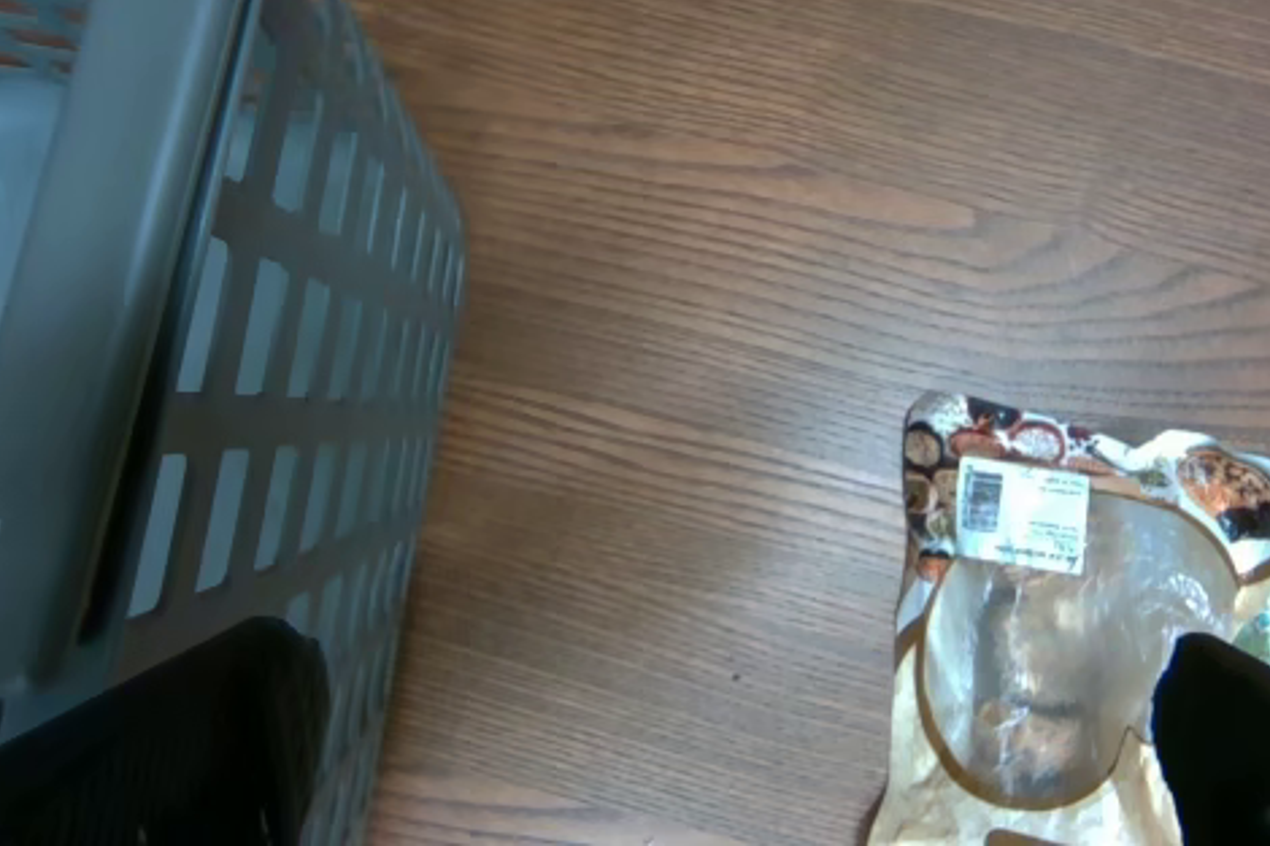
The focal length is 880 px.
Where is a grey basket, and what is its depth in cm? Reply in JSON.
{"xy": [55, 260], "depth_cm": 10.6}
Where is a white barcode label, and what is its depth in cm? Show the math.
Position in the image: (1020, 504)
Edges: (956, 505), (1084, 525)
Apparent size = √((1084 - 956)² + (525 - 505)²) = 130 px
Real size ≈ 4.8 cm
Depth = focal length · real size / apparent size = 880 · 4.8 / 130 = 32.5 cm
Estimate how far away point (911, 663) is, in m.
0.365
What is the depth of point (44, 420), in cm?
10.4
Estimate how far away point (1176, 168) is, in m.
0.389
